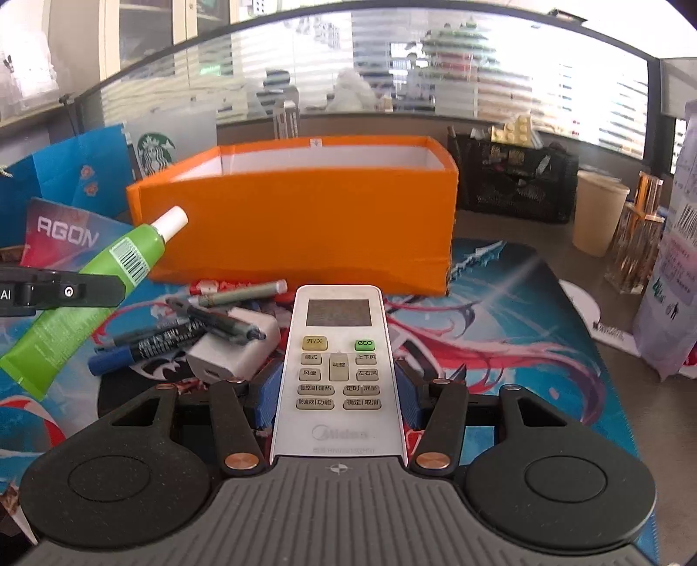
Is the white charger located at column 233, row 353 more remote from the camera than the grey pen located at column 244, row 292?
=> No
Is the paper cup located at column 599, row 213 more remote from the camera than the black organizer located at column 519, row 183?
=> No
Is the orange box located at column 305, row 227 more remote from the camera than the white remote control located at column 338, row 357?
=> Yes
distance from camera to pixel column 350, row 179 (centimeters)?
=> 22 centimeters
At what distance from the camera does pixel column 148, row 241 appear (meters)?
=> 0.18 meters
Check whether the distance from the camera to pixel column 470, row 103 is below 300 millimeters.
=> No
